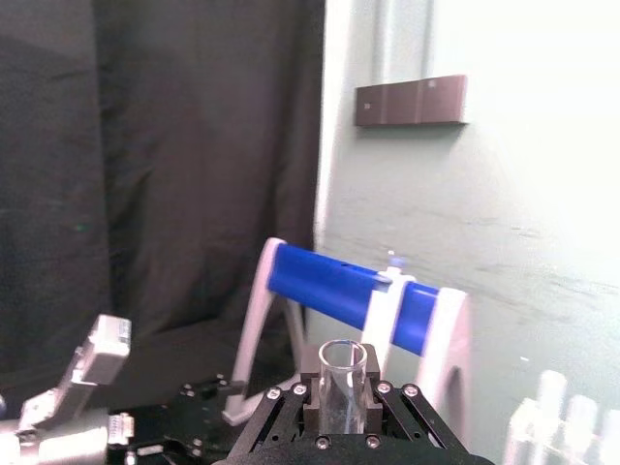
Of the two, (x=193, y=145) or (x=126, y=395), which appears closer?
(x=126, y=395)

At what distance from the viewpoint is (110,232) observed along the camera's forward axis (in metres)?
0.729

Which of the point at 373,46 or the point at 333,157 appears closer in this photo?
the point at 373,46

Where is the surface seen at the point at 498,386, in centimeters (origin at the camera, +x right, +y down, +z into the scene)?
(38.1, 30.7, 76.1)

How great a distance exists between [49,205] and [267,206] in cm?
44.2

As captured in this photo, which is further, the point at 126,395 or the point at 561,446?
the point at 126,395

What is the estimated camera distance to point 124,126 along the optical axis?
69.3 cm

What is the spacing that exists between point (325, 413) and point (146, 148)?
2.332ft

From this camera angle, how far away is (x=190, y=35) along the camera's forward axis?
717 mm

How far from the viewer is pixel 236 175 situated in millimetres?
854

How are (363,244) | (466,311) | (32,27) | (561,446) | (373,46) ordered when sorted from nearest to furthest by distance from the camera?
(561,446) → (466,311) → (32,27) → (373,46) → (363,244)

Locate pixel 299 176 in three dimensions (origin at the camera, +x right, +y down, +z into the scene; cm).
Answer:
(-2.3, -14.0, 94.7)

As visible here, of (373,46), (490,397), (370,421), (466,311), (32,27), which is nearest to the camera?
(370,421)

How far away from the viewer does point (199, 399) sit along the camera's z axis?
1.431 ft

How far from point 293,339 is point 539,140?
0.537 meters

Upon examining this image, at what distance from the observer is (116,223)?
28.74 inches

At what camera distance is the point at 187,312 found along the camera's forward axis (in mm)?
877

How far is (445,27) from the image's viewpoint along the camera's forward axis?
2.394 feet

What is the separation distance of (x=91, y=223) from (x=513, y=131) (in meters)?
0.782

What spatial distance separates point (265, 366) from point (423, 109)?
23.38 inches

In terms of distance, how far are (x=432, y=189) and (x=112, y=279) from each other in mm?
679

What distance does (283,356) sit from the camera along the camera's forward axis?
76.6 cm

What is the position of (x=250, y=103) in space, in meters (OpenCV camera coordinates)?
(-0.127, -0.282, 0.825)
